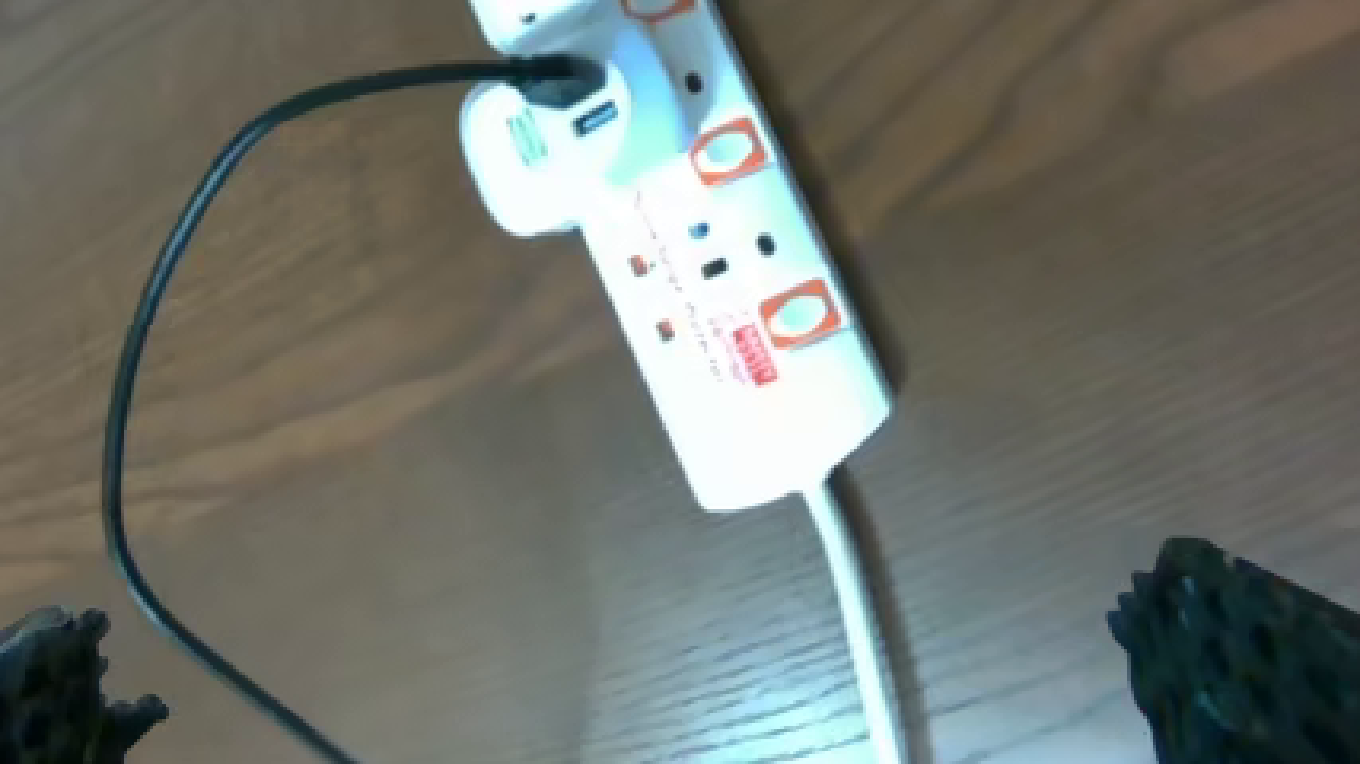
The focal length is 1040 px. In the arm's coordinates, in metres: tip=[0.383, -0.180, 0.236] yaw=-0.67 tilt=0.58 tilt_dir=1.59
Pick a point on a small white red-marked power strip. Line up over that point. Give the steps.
Small white red-marked power strip: pixel (664, 192)
Spot straight below the gripper: (877, 403)
Error right in the picture ≈ -0.064 m
Error up in the picture ≈ 0.064 m
Picture right, in the arm's axes = (cos(yaw), sin(yaw)) = (cos(-0.67), sin(-0.67)) = (0.784, -0.621)
Picture up, in the arm's axes = (-sin(yaw), cos(yaw)) = (0.621, 0.784)
Move = error right × picture right + error up × picture up = -0.064 × (0.784, -0.621) + 0.064 × (0.621, 0.784) = (-0.010, 0.090) m
New position = tip + move = (0.383, -0.180) + (-0.010, 0.090) = (0.373, -0.090) m
Distance to move = √((-0.010)² + 0.090²) = 0.091 m
Lined up before the move (within 0.02 m)? 0.091 ≥ 0.02, so no
